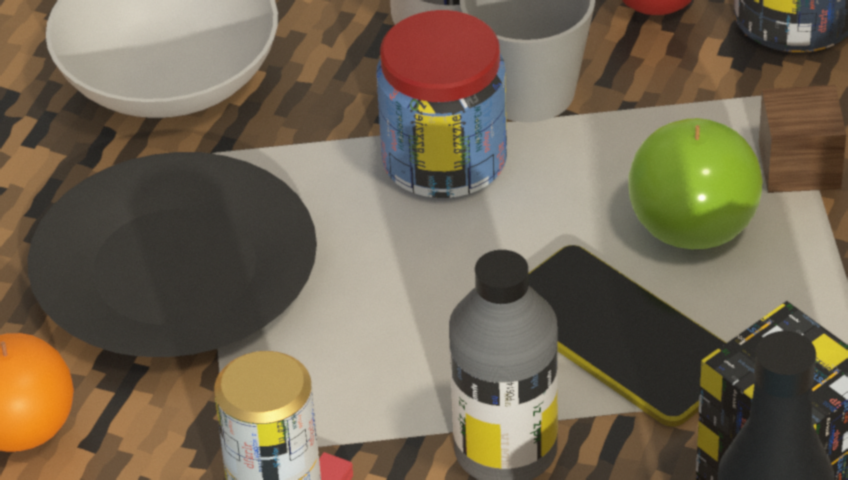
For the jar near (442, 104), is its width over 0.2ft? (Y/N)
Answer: Y.
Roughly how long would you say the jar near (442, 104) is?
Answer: Approximately 0.4ft.
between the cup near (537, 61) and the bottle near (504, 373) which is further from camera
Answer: The cup.
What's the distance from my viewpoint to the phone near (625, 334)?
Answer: Approximately 5.6ft.
